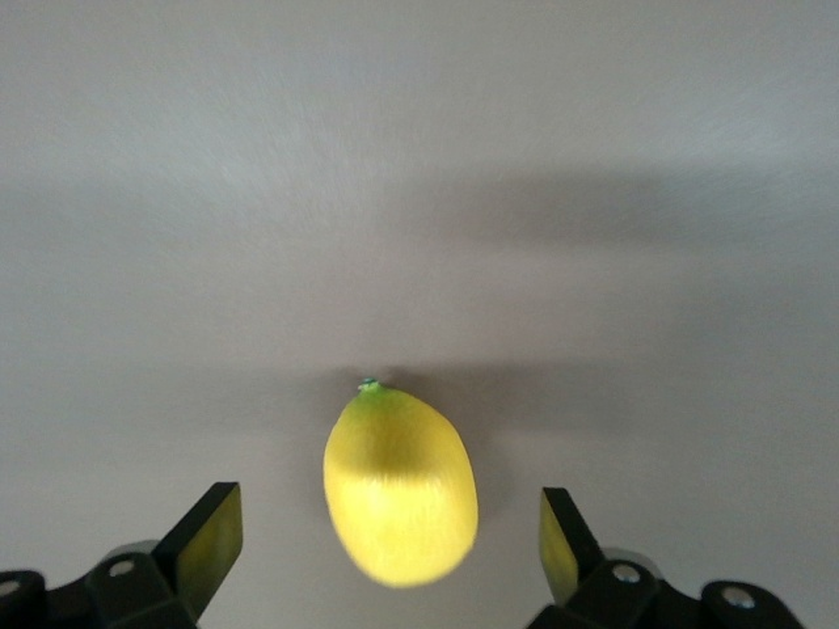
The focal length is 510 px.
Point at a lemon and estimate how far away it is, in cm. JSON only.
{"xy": [397, 471], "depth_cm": 18.1}
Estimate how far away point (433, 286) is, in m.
0.211
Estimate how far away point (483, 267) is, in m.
0.208
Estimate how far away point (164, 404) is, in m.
0.232
